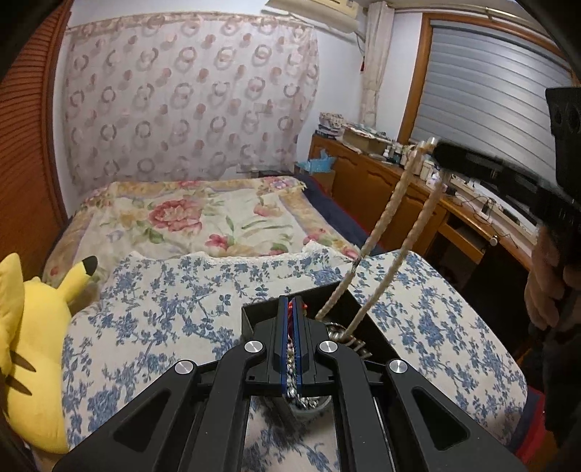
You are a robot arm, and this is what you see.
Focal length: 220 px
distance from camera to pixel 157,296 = 495 mm.
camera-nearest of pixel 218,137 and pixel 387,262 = Pixel 387,262.
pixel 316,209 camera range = 1185 mm.
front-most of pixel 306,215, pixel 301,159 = Pixel 306,215.
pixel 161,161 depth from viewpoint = 1577 mm.
